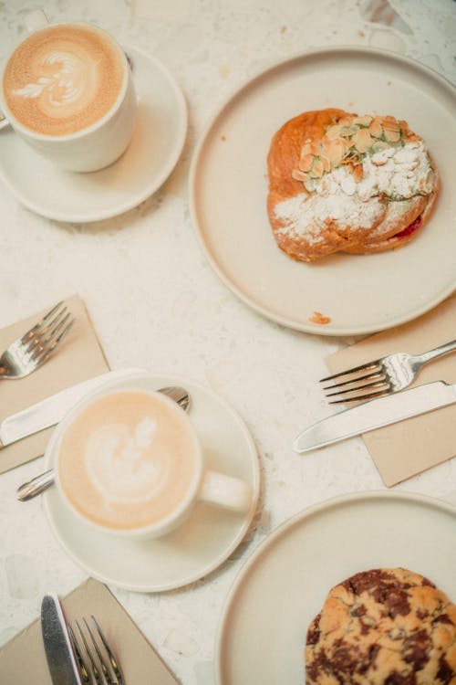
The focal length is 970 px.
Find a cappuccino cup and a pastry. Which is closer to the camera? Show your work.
Cappuccino cup: at (135, 463), depth ≈ 61.5 cm
Pastry: at (347, 184), depth ≈ 68.3 cm
Compare the depths: 61.5 < 68.3
Closer to the camera: cappuccino cup
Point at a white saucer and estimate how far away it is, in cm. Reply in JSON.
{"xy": [191, 534], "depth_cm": 66.0}
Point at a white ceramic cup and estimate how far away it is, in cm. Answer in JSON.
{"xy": [200, 476], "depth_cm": 60.4}
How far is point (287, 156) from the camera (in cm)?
70.1
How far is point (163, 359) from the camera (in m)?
0.723
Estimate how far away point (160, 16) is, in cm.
76.4
